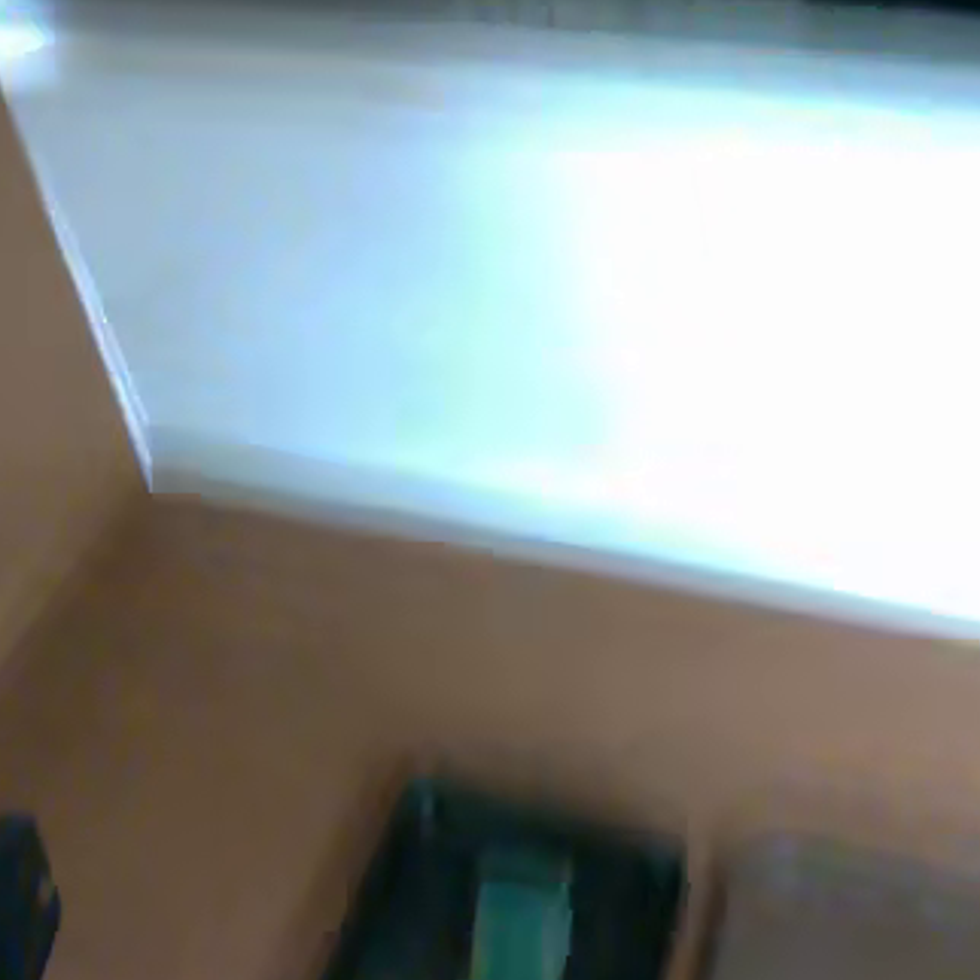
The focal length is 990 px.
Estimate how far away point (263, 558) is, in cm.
80.1
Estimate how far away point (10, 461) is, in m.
0.700
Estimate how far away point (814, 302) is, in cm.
59.9
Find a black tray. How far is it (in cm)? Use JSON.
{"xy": [406, 902], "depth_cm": 60.2}
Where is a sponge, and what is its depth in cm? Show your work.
Location: (518, 929)
Endpoints: (471, 946), (564, 961)
Size in the image = √((564 - 471)² + (961 - 946)²) = 94 px
Actual size ≈ 5.6 cm
Depth = focal length · actual size / size in the image = 990 · 5.6 / 94 = 59.0 cm
